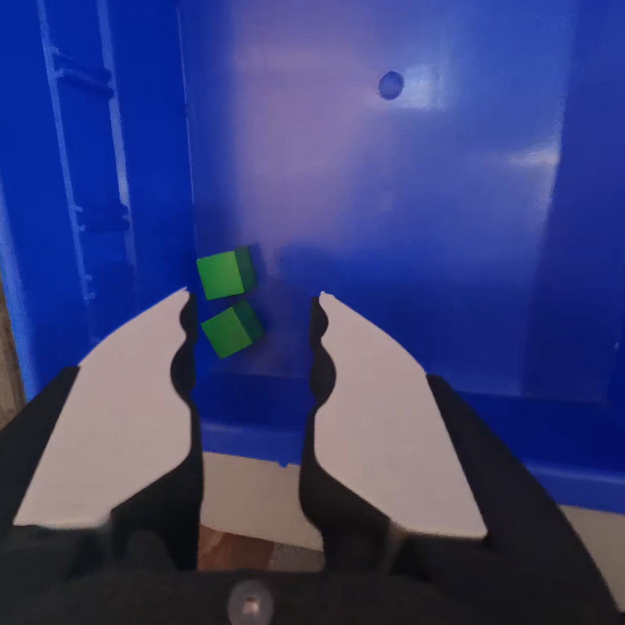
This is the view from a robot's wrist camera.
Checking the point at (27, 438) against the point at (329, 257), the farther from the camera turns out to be the point at (329, 257).
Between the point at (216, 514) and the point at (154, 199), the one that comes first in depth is the point at (154, 199).
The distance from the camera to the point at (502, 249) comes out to 0.18 meters.
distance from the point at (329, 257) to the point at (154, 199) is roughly 0.08 meters
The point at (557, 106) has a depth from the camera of 0.17 meters.
